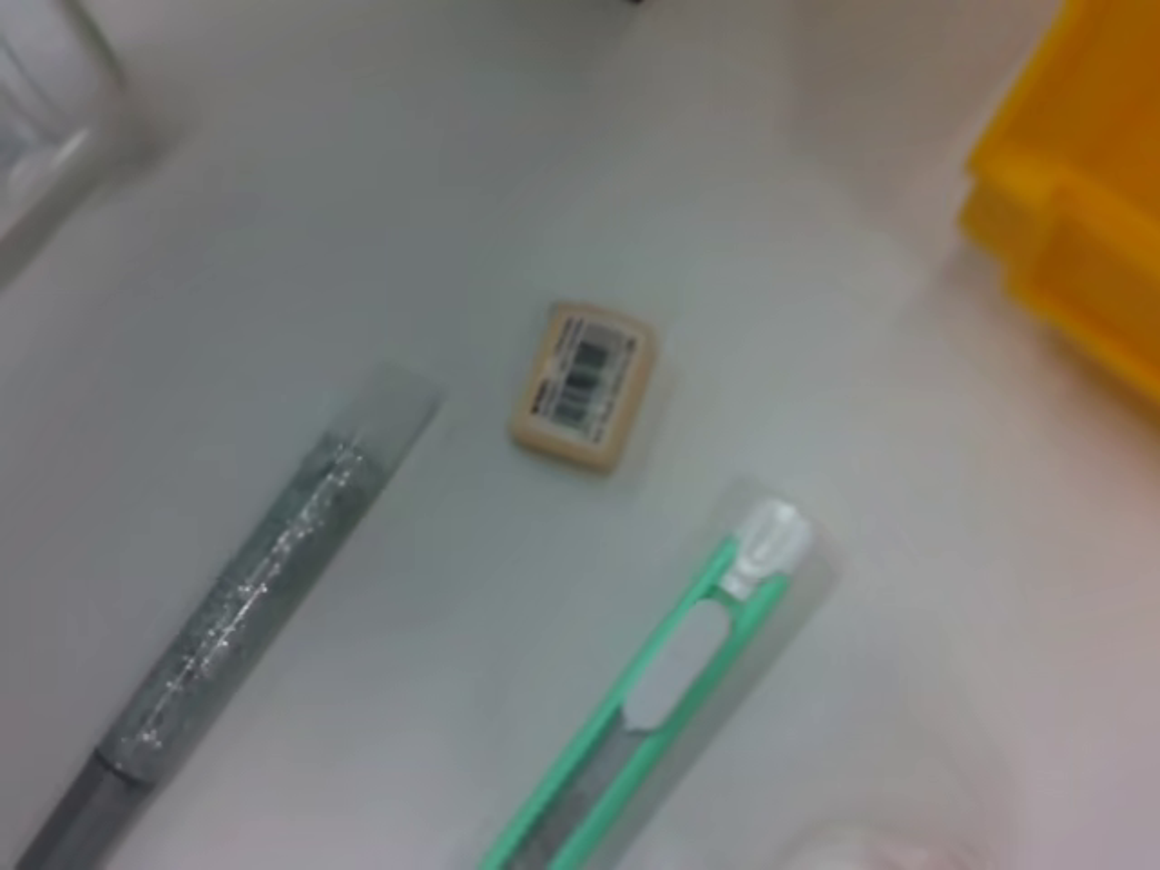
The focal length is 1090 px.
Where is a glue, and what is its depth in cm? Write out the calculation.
Position in the image: (238, 635)
Opposite edges: (197, 606), (263, 654)
Span in pixels = √((263 - 197)² + (654 - 606)²) = 82 px
Physical span ≈ 1.7 cm
Depth = focal length · physical span / span in pixels = 1090 · 1.7 / 82 = 22.6 cm
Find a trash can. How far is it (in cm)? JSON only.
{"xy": [1079, 238], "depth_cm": 17.9}
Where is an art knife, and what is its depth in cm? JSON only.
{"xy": [653, 709], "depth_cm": 20.6}
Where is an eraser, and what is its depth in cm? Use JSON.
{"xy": [580, 385], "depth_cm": 22.3}
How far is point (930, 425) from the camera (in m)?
0.225
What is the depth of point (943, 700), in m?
0.212
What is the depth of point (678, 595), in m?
0.222
